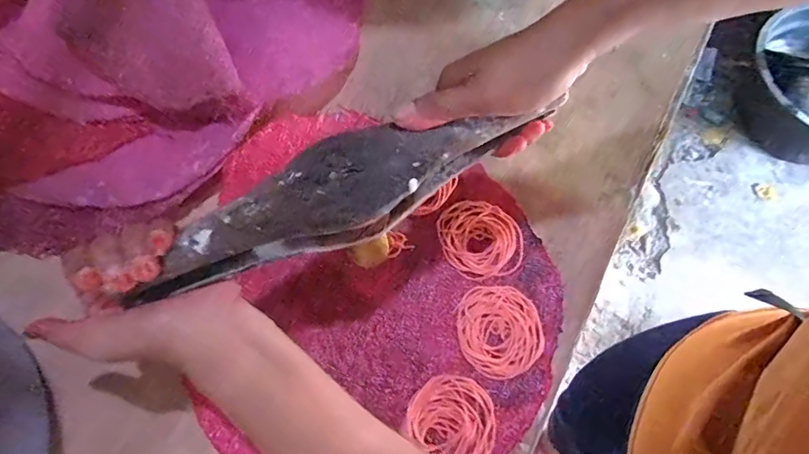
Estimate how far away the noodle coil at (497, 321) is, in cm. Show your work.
Opposite edges: (500, 286), (500, 380)
Real span ≈ 8.3 cm
Apparent span = 380 - 286 = 94 px
Focal length ≈ 460 px
Depth = focal length * real span / apparent span = 460 * 8.3 / 94 = 40.6 cm
